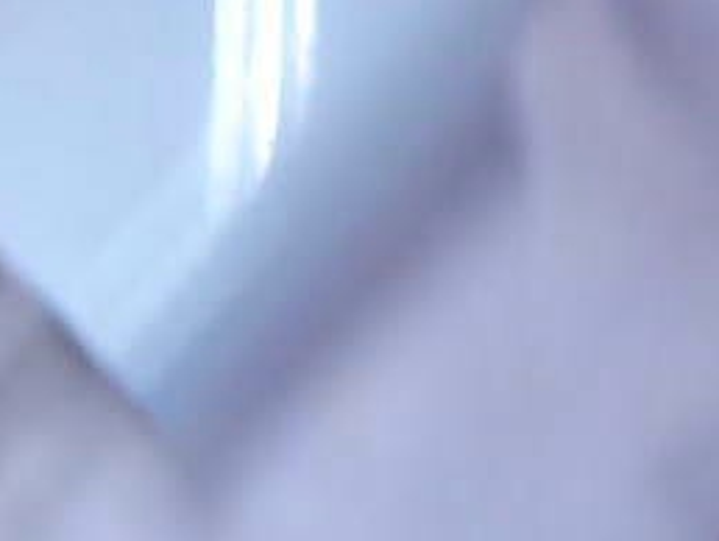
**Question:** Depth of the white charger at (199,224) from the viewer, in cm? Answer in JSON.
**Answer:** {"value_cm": 10}

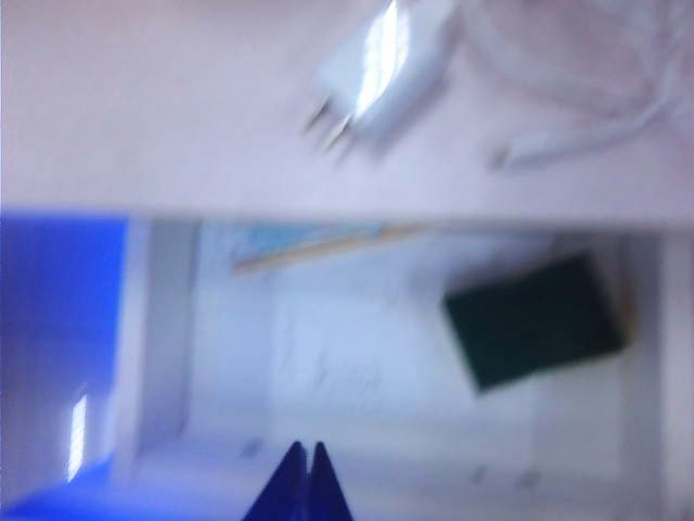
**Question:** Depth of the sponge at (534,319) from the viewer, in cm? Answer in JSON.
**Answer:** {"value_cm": 34}

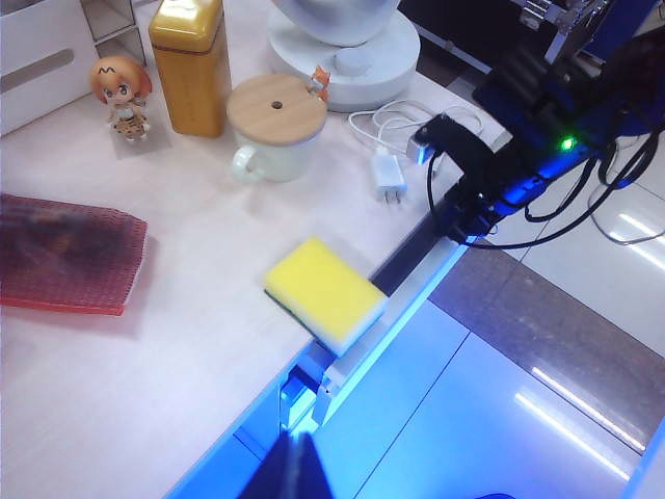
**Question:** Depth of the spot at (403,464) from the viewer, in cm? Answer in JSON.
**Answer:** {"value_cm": 111}

